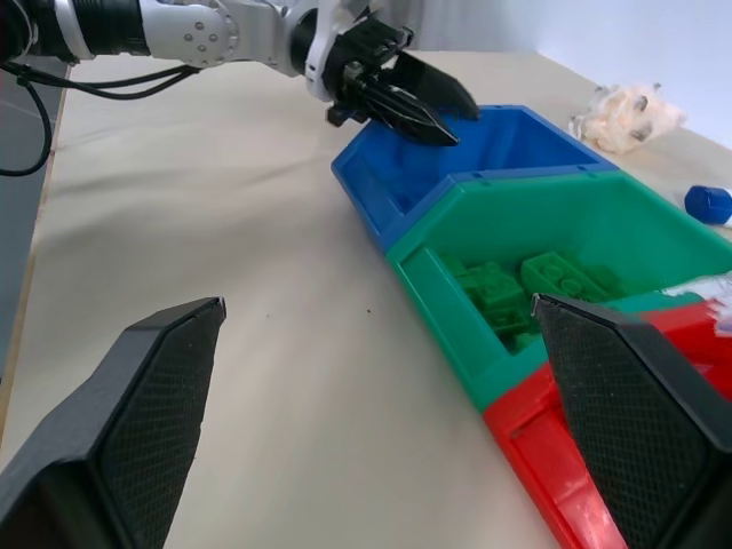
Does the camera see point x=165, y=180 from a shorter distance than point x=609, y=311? No
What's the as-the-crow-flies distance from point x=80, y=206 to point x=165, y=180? Roughly 67 millimetres in a straight line.
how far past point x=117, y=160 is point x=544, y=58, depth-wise It's 475 millimetres farther away.
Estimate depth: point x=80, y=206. Roughly 332 millimetres.
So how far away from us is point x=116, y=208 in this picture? 336 millimetres or so.
